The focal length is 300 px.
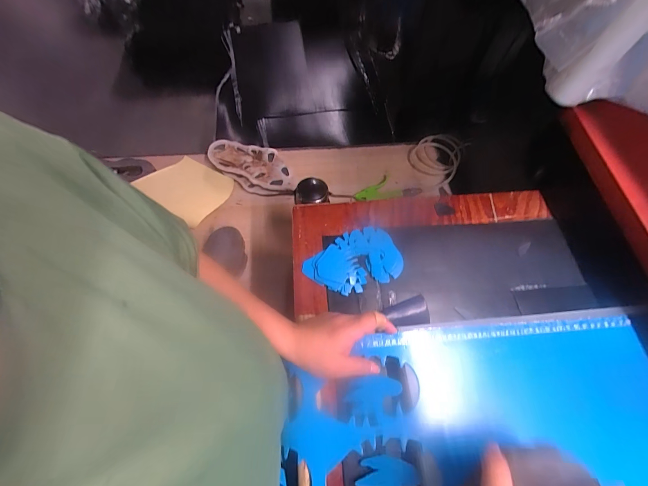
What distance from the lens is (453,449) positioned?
342mm

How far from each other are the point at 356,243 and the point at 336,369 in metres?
0.205

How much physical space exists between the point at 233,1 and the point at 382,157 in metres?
2.231

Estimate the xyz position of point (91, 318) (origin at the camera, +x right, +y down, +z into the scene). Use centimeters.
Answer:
(-12.8, 4.2, 16.7)

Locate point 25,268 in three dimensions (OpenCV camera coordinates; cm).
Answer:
(-15.0, 1.3, 15.2)

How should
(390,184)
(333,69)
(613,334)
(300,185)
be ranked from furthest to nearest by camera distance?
1. (333,69)
2. (390,184)
3. (300,185)
4. (613,334)

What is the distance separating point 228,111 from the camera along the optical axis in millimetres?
1396

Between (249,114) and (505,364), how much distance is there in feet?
4.376

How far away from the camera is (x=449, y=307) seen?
0.445 metres

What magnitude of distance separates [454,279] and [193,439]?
1.334 feet

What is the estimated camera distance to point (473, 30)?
909mm

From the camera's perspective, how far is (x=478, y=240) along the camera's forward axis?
0.505 meters

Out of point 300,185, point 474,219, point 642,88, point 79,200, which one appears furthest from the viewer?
point 300,185

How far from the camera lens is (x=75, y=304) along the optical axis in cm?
16.3

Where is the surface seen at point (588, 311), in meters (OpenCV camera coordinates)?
(0.367, 0.094, 0.413)

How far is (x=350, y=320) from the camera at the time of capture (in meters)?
0.367

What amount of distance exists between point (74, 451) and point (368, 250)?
39.6cm

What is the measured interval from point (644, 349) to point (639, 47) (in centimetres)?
36.7

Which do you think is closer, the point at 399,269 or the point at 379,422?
the point at 379,422

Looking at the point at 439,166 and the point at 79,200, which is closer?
the point at 79,200

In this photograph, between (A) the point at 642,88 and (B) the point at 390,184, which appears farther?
(B) the point at 390,184

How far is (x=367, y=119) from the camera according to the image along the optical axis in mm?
1286

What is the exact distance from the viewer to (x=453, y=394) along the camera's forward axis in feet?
1.204
